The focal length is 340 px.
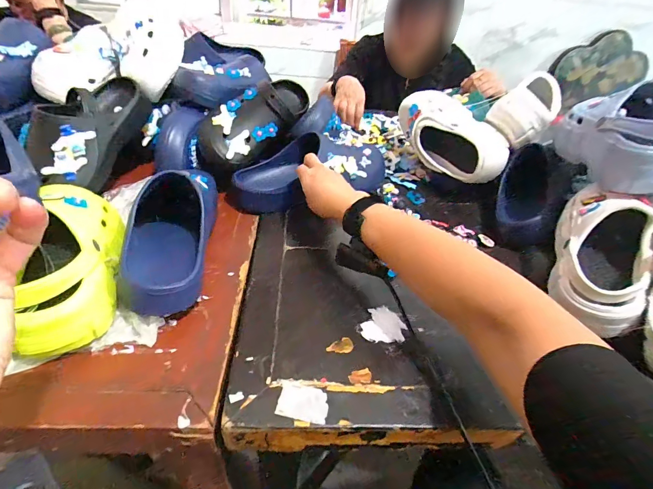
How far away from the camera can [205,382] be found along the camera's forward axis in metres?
0.359

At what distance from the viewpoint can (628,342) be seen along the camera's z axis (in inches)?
15.45

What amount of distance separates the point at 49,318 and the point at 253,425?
0.219 meters

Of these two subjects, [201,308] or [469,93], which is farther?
[469,93]

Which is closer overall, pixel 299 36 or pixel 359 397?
pixel 359 397

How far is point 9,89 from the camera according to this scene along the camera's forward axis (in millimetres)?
575

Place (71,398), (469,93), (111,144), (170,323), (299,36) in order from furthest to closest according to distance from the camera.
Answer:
1. (299,36)
2. (469,93)
3. (111,144)
4. (170,323)
5. (71,398)

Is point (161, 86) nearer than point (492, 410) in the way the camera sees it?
No

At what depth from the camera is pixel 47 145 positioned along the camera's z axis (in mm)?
505

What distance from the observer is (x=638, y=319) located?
37.7 centimetres

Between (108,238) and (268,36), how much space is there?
163.8 cm

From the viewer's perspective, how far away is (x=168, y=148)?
23.69 inches

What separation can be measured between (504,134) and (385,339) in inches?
17.32

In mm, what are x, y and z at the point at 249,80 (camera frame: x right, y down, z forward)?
(-155, -331, 694)

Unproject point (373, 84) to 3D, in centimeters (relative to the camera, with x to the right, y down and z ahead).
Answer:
(16.8, -57.5, 123.0)

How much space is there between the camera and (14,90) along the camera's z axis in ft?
1.910

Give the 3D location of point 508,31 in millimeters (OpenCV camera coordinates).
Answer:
(800, -937, 1510)

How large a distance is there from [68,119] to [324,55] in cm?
141.7

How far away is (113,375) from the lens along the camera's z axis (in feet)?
1.163

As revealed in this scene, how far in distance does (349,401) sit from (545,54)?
204.4 centimetres

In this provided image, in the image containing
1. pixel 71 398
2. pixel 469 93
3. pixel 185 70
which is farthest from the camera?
pixel 469 93

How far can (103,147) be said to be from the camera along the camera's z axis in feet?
1.834

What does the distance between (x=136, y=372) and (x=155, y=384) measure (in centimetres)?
2.7
